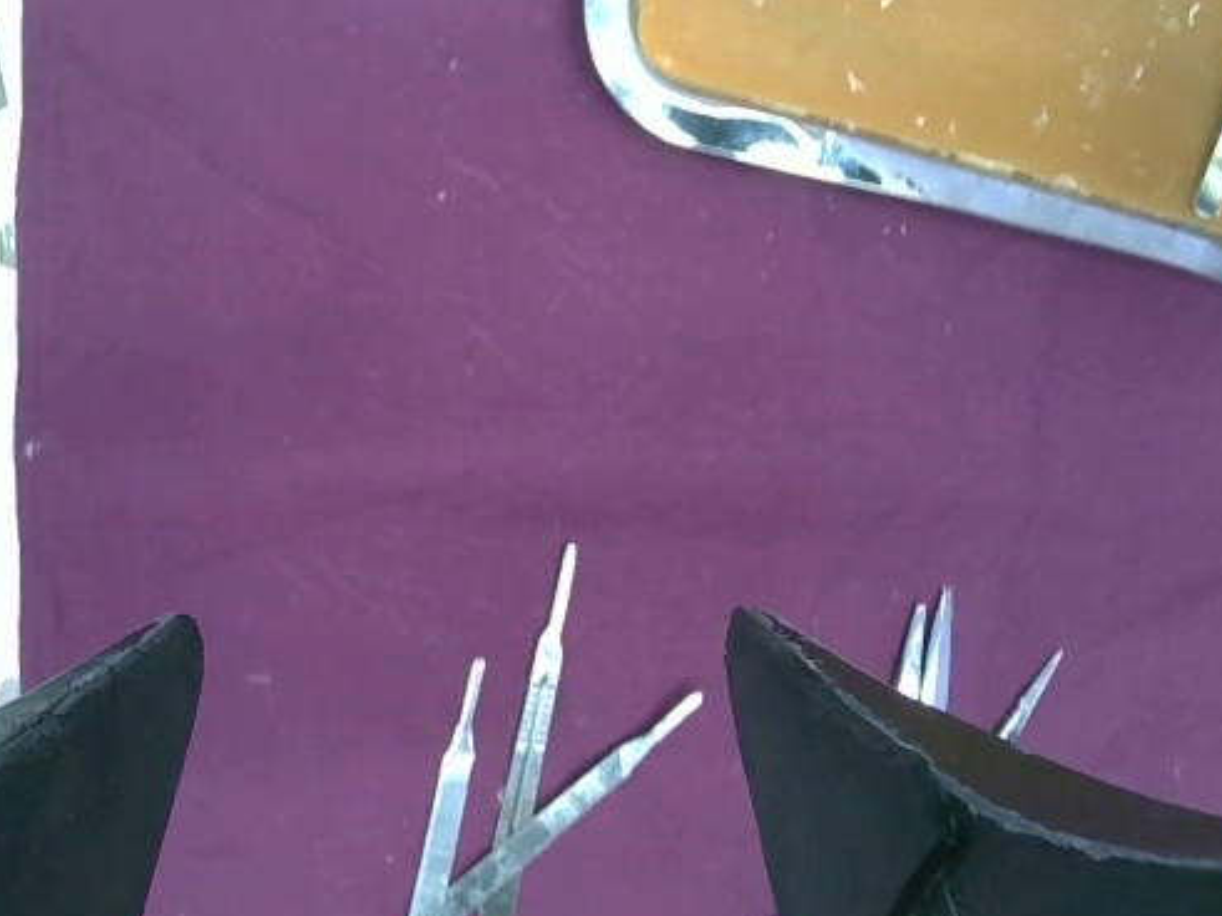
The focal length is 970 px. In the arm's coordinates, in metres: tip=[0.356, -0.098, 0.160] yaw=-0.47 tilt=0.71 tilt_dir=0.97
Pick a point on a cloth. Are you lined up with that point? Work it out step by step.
Cloth: at (384, 319)
Going straight down, the gripper lands at: (429, 478)
Error right in the picture ~ -0.012 m
Error up in the picture ~ 0.046 m
Picture right, in the arm's axes = (cos(yaw), sin(yaw)) = (cos(-0.47), sin(-0.47)) = (0.892, -0.453)
Picture up, in the arm's axes = (-sin(yaw), cos(yaw)) = (0.453, 0.892)
Move = error right * picture right + error up * picture up = -0.012 * (0.892, -0.453) + 0.046 * (0.453, 0.892) = (0.010, 0.046) m
Goal = tip + move = (0.356, -0.098) + (0.010, 0.046) = (0.366, -0.052) m
Length of the move = sqrt(0.010**2 + 0.046**2) = 0.047 m
Lined up (within 0.02 m)? 0.047 >= 0.02, so no
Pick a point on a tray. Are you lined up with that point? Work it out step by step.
Tray: at (996, 38)
Going straight down, the gripper lands at: (429, 478)
Error right in the picture ~ 0.171 m
Error up in the picture ~ 0.133 m
Picture right, in the arm's axes = (cos(yaw), sin(yaw)) = (cos(-0.47), sin(-0.47)) = (0.892, -0.453)
Picture up, in the arm's axes = (-sin(yaw), cos(yaw)) = (0.453, 0.892)
Move = error right * picture right + error up * picture up = 0.171 * (0.892, -0.453) + 0.133 * (0.453, 0.892) = (0.213, 0.041) m
Goal = tip + move = (0.356, -0.098) + (0.213, 0.041) = (0.569, -0.057) m
Length of the move = sqrt(0.213**2 + 0.041**2) = 0.217 m
Lined up (within 0.02 m)? 0.217 >= 0.02, so no
